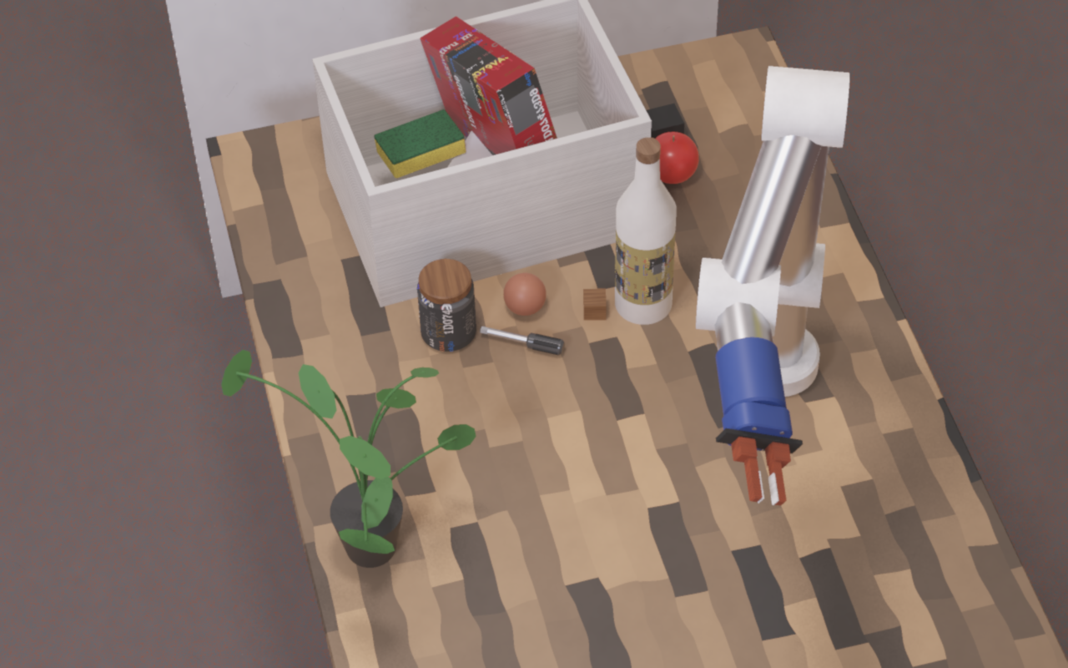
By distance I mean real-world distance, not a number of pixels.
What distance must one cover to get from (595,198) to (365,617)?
656mm

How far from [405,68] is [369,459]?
75.6 centimetres

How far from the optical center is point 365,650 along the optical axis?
2.779 m

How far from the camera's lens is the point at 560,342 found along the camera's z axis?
304.0cm

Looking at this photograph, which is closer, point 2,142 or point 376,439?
point 376,439

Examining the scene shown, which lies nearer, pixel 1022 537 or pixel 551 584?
pixel 551 584

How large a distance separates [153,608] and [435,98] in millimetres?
941

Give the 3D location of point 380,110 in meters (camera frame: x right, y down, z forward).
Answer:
(-0.210, -0.305, 3.193)

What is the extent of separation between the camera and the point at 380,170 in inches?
128.41

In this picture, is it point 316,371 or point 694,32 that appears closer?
point 316,371

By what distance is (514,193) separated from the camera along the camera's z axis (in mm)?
3029

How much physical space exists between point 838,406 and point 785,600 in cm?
30.5

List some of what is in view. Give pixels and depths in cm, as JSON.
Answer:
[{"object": "ball", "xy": [524, 294], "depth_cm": 305.5}, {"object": "jar", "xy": [446, 305], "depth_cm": 298.6}]

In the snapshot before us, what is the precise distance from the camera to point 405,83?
317.1 cm

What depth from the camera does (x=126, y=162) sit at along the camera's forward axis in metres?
4.162

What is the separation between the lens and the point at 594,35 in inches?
123.00

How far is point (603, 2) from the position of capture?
3.663 m

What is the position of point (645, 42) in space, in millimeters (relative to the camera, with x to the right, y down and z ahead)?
(179, -468, 3756)
